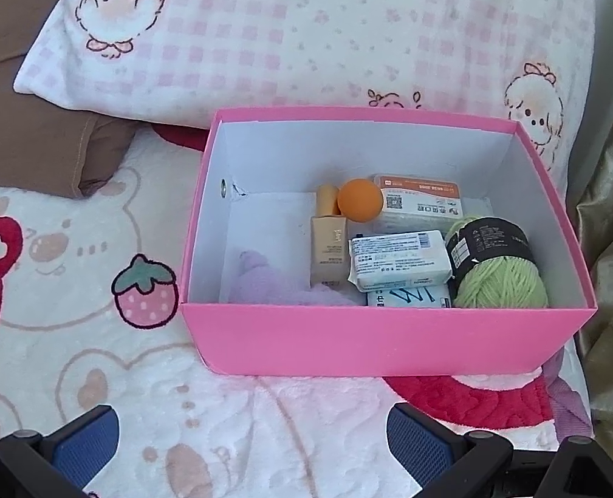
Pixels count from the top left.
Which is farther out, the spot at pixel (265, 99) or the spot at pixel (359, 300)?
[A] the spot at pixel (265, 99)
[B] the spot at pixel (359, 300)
[A] the spot at pixel (265, 99)
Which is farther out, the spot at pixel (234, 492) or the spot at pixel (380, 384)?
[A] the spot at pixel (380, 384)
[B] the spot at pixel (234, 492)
[A] the spot at pixel (380, 384)
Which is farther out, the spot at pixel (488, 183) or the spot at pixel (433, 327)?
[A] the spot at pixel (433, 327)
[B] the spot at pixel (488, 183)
[B] the spot at pixel (488, 183)
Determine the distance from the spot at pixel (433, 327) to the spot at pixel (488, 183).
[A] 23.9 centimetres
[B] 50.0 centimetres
[A] 23.9 centimetres
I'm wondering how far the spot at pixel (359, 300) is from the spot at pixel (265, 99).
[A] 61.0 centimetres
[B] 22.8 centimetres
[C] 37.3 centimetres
[B] 22.8 centimetres
